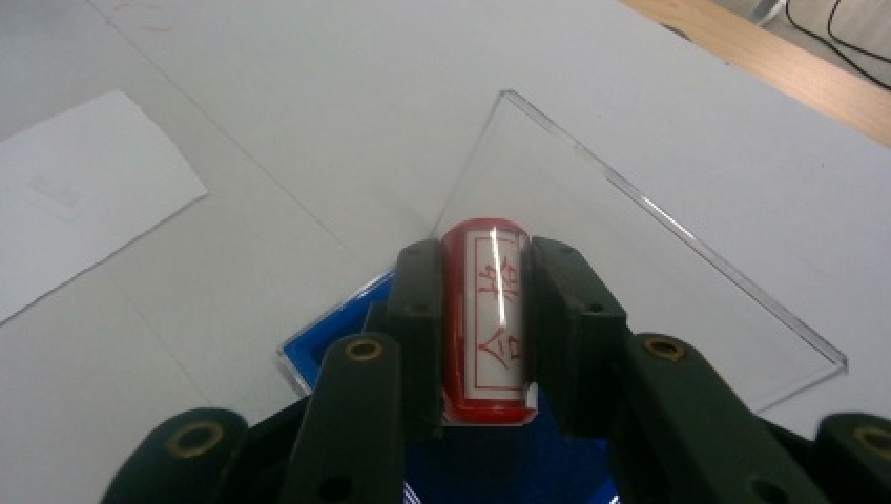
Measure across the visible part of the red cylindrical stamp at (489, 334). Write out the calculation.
Actual size: about 4.1 cm
Edge pixels: (489, 219), (489, 425)
Size in pixels = 425 - 219 = 206 px
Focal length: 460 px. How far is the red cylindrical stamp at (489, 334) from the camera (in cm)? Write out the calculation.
Distance from the camera = focal length * actual size / size in pixels = 460 * 4.1 / 206 = 9.2 cm
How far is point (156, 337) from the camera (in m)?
0.21
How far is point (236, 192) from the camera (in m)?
0.25
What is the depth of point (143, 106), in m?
0.27
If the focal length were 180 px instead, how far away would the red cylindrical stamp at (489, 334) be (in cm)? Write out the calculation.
Distance from the camera = focal length * actual size / size in pixels = 180 * 4.1 / 206 = 3.6 cm
